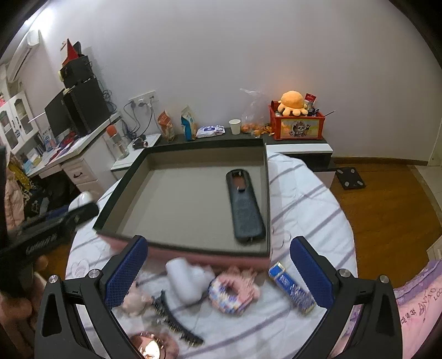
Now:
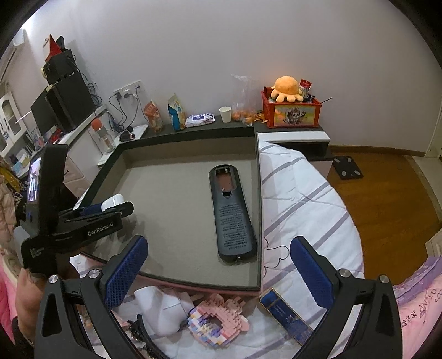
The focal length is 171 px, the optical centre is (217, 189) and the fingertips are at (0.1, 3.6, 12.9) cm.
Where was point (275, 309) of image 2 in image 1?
[281, 280]
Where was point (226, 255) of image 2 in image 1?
[240, 237]
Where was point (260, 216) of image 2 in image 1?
[268, 208]
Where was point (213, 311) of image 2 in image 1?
[231, 279]
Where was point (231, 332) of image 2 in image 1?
[245, 297]
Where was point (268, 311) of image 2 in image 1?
[276, 281]
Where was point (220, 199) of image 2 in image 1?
[236, 195]
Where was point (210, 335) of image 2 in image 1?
[227, 301]
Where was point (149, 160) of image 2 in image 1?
[170, 164]
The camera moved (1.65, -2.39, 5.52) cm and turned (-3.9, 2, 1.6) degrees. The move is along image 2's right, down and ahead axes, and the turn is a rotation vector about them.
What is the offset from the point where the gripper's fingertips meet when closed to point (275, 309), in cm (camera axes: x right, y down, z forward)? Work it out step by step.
Match in image 1: (281, 280)
Lens distortion: too large to triangulate
Depth: about 13.2 cm
Right of the camera: about 5.7 cm
Down from the camera: about 12.0 cm
Offset = (right, down, depth) - fingertips = (5.7, 12.0, 13.2) - (0.1, 3.6, 12.9) = (5.6, 8.4, 0.3) cm
Between the fingers? no
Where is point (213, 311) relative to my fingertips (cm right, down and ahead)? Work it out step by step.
Match in image 1: (231, 279)
Lens distortion: too large to triangulate
Depth: about 13.4 cm
Right of the camera: about -0.4 cm
Down from the camera: about 11.8 cm
Offset = (right, down, depth) - fingertips = (-0.4, 11.8, 13.4) - (0.1, 3.6, 12.9) = (-0.5, 8.2, 0.5) cm
Between the fingers? no
